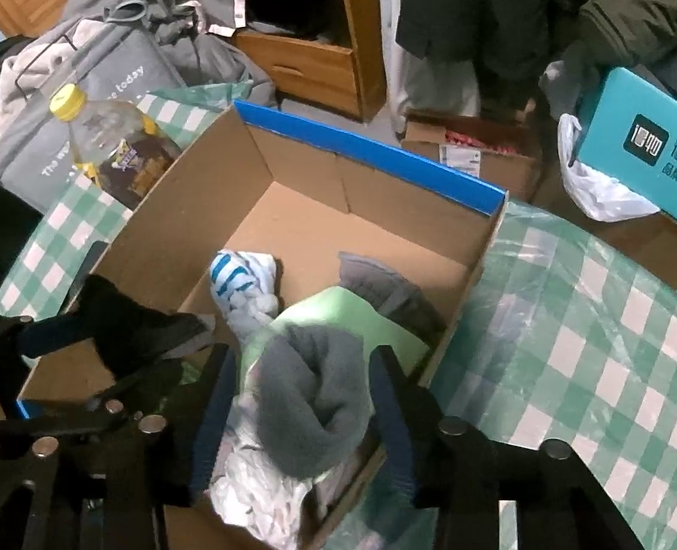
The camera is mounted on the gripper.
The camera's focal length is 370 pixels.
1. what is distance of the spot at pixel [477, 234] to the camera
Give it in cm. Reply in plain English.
The distance from the camera to the spot at pixel [477, 234] is 24.3 centimeters.
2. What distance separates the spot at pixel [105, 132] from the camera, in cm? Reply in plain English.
From the lens, the spot at pixel [105, 132] is about 23.9 centimeters away.
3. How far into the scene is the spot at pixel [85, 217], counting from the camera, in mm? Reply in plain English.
From the lens, the spot at pixel [85, 217] is about 399 millimeters away.
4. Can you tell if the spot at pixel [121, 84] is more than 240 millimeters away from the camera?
Yes
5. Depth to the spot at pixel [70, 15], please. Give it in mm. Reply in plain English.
Looking through the camera, the spot at pixel [70, 15] is about 499 millimeters away.
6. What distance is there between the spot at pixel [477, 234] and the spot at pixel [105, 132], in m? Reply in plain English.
The actual distance between the spot at pixel [477, 234] and the spot at pixel [105, 132] is close to 0.296 meters.
